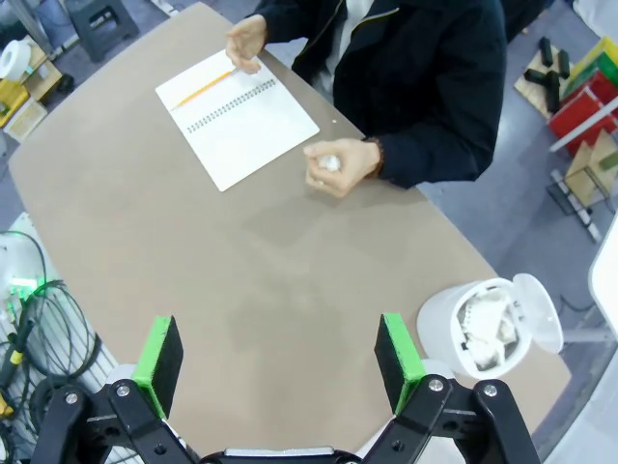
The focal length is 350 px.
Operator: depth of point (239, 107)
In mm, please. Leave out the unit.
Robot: 615
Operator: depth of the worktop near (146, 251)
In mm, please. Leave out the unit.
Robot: 555
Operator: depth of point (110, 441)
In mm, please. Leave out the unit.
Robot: 80
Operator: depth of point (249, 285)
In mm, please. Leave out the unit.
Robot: 554
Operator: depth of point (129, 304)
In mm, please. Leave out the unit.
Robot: 535
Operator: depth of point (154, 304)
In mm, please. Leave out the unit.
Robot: 538
